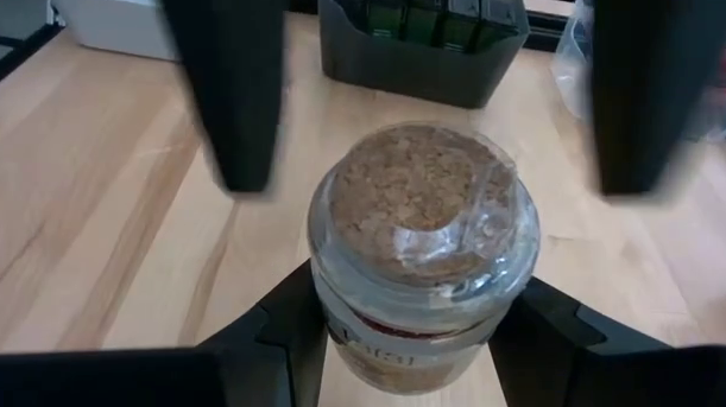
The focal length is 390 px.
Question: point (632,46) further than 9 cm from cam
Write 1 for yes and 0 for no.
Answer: 0

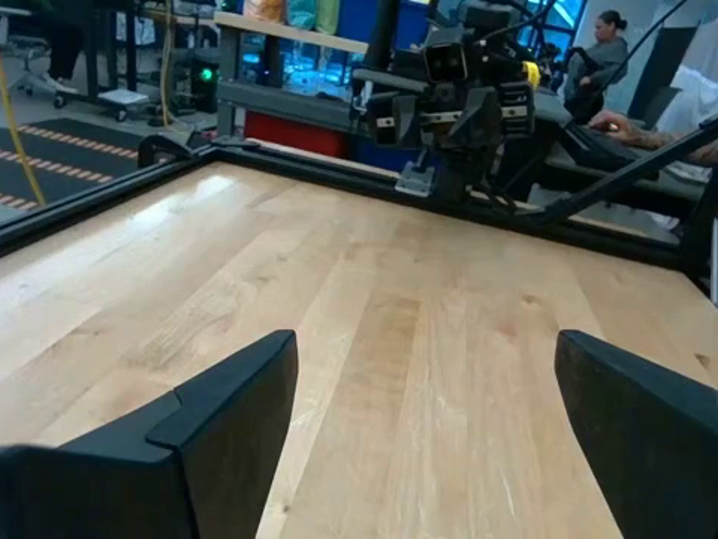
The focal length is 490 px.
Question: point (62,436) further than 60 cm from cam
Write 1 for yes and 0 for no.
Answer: 0

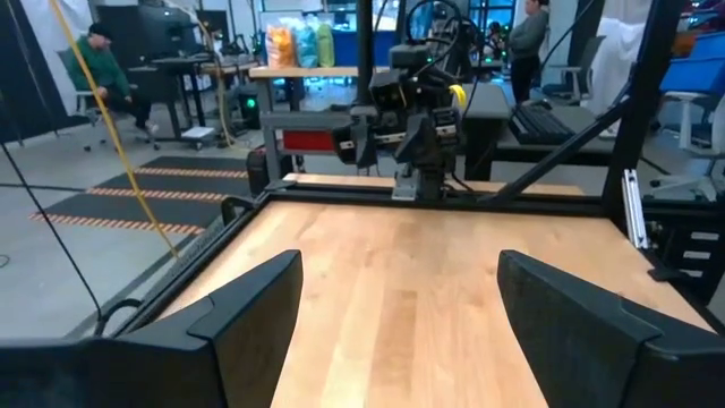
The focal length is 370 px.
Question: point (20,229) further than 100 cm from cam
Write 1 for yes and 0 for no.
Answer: 1

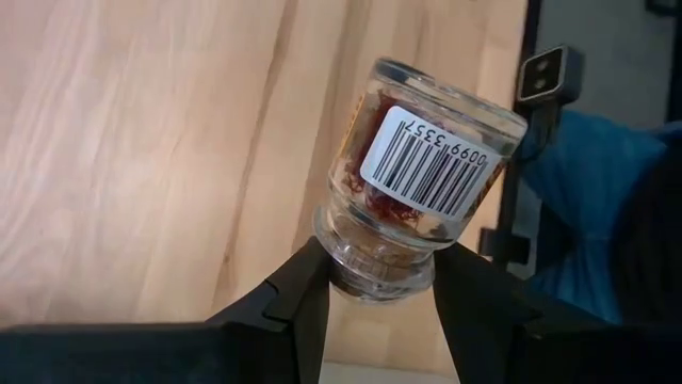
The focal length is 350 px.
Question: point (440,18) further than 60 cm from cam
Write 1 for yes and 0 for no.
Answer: 0

